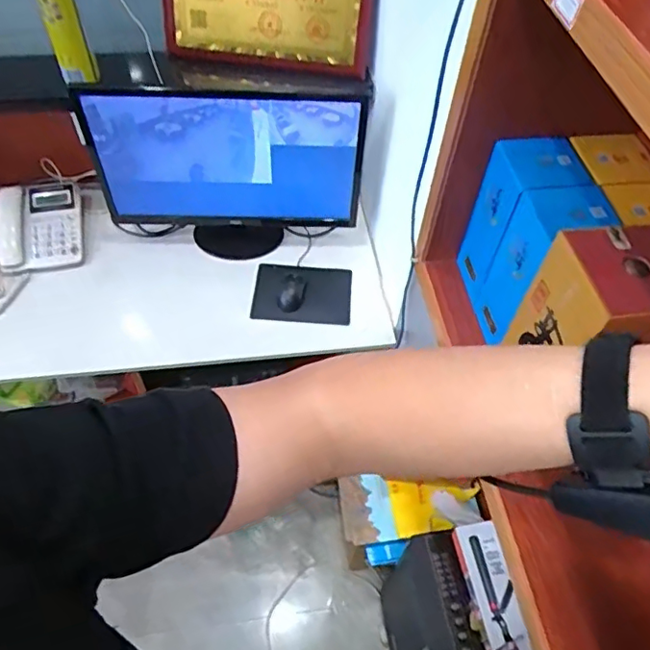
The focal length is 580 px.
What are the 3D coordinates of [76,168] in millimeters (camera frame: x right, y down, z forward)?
(-678, -426, 1572)

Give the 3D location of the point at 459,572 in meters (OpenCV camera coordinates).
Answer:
(0.268, 0.494, 1.149)

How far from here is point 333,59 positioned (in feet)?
4.123

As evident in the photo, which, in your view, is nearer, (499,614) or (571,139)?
(571,139)

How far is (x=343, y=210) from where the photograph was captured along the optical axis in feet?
4.441

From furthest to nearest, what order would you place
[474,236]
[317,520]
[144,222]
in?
[317,520] > [144,222] > [474,236]

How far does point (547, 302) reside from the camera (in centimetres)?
66.4

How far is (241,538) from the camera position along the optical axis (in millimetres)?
1702

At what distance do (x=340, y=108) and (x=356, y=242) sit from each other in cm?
37.0

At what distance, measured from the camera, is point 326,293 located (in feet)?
4.017

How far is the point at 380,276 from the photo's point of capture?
1382 mm

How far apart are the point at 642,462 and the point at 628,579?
0.475 m

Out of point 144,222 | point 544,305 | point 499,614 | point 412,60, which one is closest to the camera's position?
point 544,305

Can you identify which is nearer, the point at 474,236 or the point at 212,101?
the point at 474,236

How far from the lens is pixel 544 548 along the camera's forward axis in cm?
64.1

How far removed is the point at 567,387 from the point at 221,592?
1.630m

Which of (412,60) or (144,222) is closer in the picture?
(412,60)

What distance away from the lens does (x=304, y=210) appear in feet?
4.457

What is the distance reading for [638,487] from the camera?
0.293m

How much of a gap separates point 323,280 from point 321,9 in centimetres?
58.6

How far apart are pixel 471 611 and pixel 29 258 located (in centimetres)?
121.5

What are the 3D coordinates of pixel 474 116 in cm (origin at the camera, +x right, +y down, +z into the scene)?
(19.4, -27.1, 74.9)

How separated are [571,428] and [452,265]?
0.704 metres
